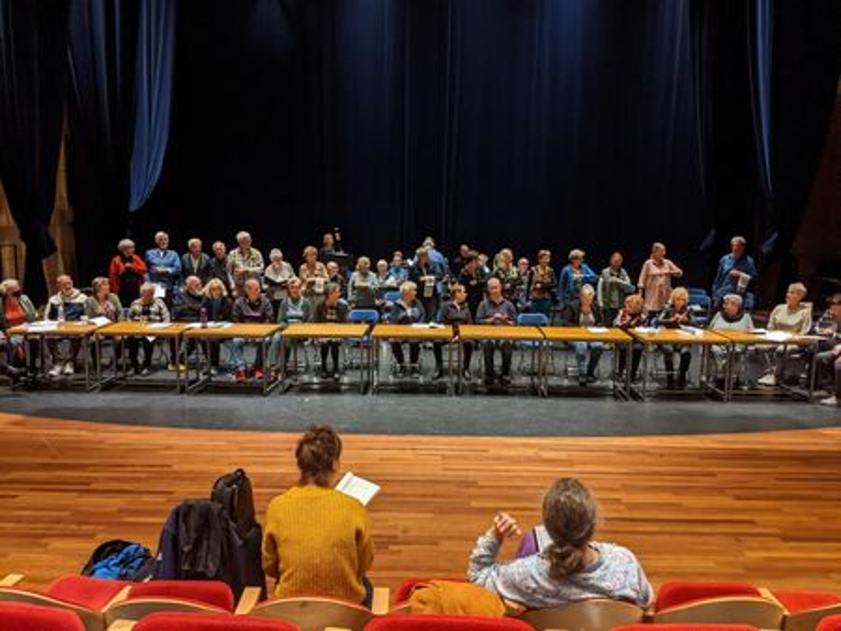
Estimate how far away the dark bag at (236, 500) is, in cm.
328.1
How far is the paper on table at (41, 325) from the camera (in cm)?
809.4
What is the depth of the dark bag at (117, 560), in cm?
356.6
